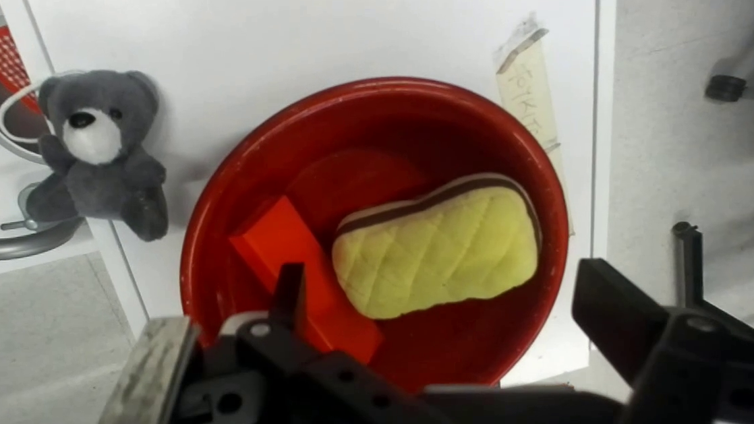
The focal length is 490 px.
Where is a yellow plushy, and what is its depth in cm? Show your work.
Position in the image: (438, 250)
Edges: (339, 283), (537, 217)
Span in pixels = sqrt((537 - 339)**2 + (283 - 217)**2) = 209 px
Real span ~ 8.6 cm
Depth = focal length * real span / span in pixels = 490 * 8.6 / 209 = 20.2 cm
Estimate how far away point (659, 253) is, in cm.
135.7
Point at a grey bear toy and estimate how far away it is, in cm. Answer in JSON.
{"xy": [101, 154], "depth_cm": 17.5}
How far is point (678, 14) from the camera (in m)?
1.119
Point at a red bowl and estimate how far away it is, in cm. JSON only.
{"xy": [388, 93], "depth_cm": 17.6}
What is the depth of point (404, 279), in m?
0.202
